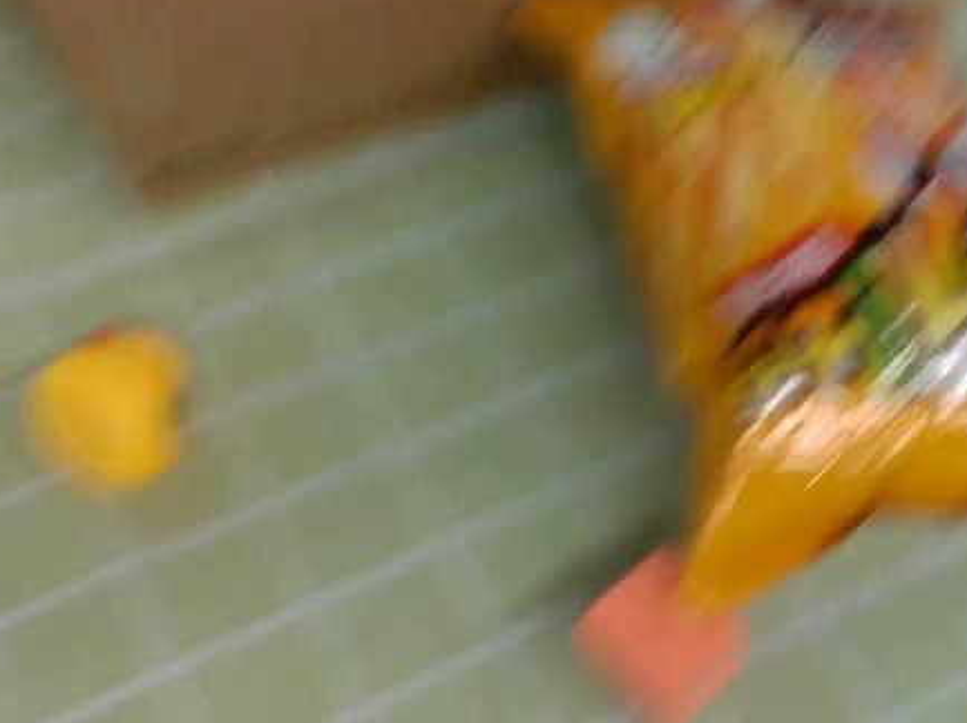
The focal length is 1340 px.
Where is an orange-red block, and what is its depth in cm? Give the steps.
Pixel: (655, 639)
Edge pixels: (614, 585), (714, 693)
Span in pixels = √((714 - 614)² + (693 - 585)²) = 147 px
Actual span ≈ 4.5 cm
Distance = focal length × actual span / span in pixels = 1340 × 4.5 / 147 = 41.0 cm
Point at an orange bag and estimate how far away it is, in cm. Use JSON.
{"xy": [858, 271], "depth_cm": 41.6}
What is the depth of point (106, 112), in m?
0.455
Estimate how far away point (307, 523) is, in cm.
45.2
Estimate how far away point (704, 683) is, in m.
0.410
